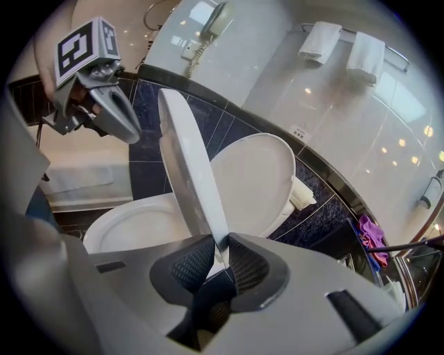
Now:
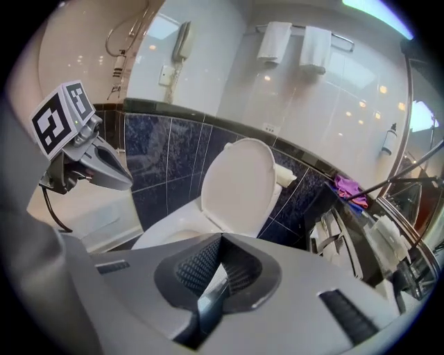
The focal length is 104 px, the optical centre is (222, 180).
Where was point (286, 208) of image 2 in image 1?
[291, 234]
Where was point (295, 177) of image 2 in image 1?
[314, 201]
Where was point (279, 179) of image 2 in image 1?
[295, 197]
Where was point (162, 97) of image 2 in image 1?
[182, 70]
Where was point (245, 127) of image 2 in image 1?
[270, 126]
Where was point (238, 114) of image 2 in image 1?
[266, 110]
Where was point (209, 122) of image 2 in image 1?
[231, 112]
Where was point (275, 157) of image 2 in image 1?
[298, 168]
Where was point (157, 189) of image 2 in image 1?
[156, 166]
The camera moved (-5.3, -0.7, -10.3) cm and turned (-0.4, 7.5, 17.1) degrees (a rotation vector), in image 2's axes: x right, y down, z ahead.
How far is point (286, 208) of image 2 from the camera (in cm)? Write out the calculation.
Same point in image 1: (291, 234)
Lens distortion: too large to triangulate
Depth ≈ 58.3 cm
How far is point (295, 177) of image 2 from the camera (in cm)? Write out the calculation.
Same point in image 1: (314, 201)
Lens distortion: too large to triangulate
Depth ≈ 48.3 cm
